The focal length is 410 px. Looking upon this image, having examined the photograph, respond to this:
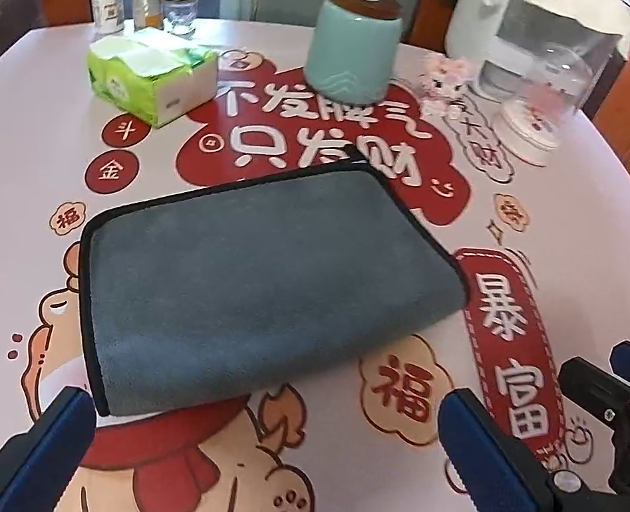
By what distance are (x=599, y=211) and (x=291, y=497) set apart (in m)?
0.578

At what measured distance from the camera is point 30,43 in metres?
0.509

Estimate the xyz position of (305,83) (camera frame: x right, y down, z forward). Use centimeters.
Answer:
(-0.8, -23.4, 52.2)

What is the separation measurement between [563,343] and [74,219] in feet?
1.596

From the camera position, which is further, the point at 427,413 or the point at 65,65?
the point at 65,65

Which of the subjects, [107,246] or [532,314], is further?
[532,314]

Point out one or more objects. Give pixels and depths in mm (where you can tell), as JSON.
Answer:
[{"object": "green tissue box", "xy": [152, 75], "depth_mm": 369}, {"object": "glass dome", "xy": [541, 112]}, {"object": "teal jar", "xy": [355, 45], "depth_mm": 436}, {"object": "pink toy", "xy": [448, 78], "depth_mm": 495}, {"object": "white appliance", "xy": [531, 18], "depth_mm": 497}]

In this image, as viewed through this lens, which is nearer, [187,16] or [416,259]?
[416,259]

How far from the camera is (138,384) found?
228 mm

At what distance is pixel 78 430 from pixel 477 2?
2.287ft

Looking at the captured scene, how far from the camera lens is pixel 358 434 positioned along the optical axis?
26.9 cm

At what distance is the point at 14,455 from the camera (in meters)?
0.064

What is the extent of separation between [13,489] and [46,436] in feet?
0.064

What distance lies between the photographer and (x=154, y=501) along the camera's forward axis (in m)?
0.212

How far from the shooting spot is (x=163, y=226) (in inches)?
12.85

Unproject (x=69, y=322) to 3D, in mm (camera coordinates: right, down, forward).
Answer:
(-186, 50, 269)

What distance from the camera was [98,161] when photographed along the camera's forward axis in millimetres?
370

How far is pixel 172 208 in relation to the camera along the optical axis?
1.111 feet
